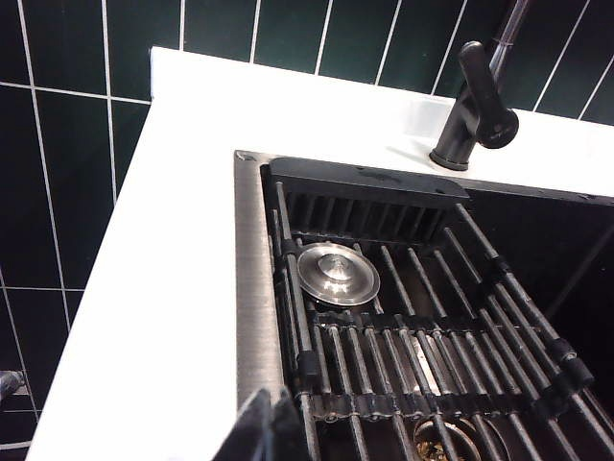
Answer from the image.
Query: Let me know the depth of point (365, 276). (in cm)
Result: It's roughly 40.9 cm from the lens.
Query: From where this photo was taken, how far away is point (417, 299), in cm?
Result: It's about 43.6 cm away.
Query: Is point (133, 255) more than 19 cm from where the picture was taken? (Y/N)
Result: Y.
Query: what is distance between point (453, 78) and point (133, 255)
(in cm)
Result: Roughly 44.8 cm.
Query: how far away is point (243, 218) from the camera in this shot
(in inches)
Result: Depth: 13.5 in.
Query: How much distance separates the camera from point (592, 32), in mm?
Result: Around 550 mm.
